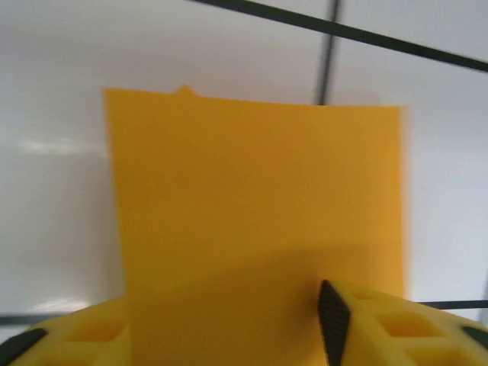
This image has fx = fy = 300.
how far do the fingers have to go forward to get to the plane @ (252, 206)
roughly 0.016 m
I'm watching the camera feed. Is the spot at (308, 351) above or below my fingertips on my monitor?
below
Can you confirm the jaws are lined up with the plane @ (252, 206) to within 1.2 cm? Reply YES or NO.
NO
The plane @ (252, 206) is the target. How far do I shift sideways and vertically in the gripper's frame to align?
right 0.001 m, up 0.023 m
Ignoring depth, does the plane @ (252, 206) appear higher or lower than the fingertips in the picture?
higher
